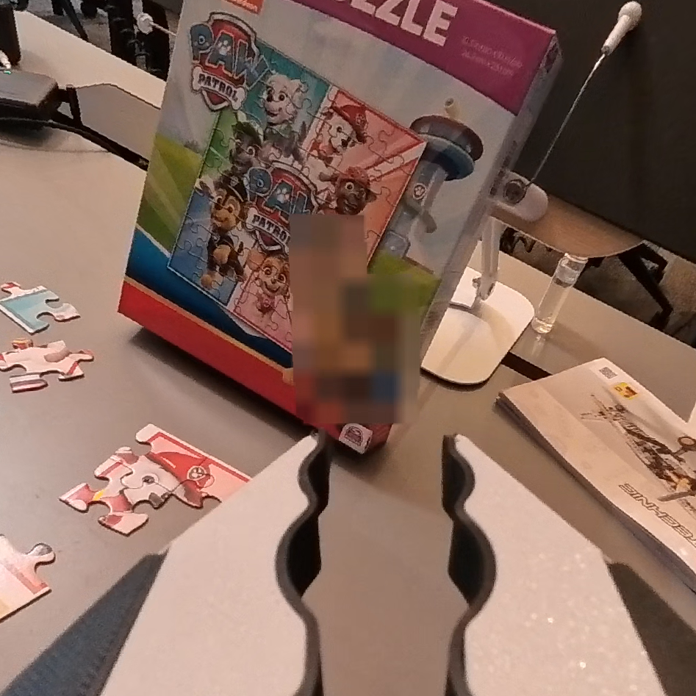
d_depth(the spot at (151,67), the spot at (197,53)): 89 inches
d_depth(the spot at (30,318), the spot at (505,29)): 4 inches
d_depth(the spot at (73,28), the spot at (15,306)): 107 inches
the spot at (134,415) depth: 13 inches
